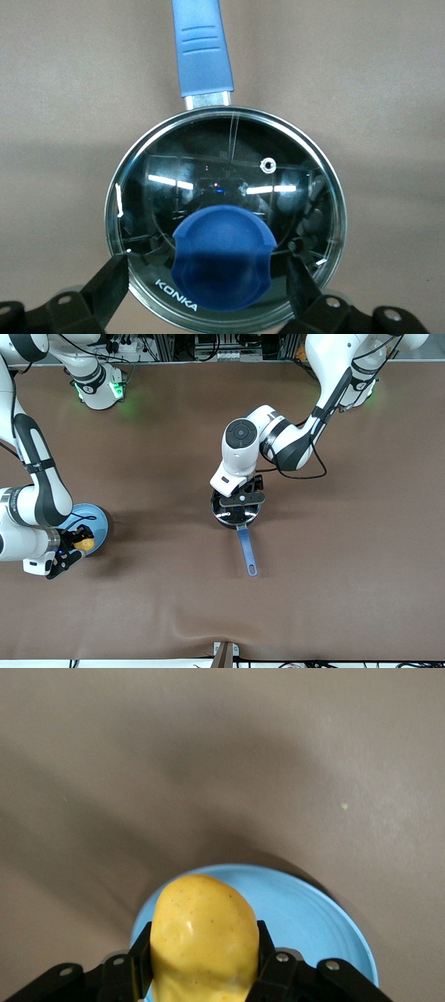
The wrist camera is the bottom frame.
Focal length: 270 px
- Calculate the distance from the plain light-blue plate at 316,920 to the potato at 201,936.
- Approximately 120 mm
- How much distance separates the camera from the surface at 122,827?
- Approximately 238 mm
- Tell me the distance from the camera to the plain light-blue plate at 316,920.
- Approximately 211 mm
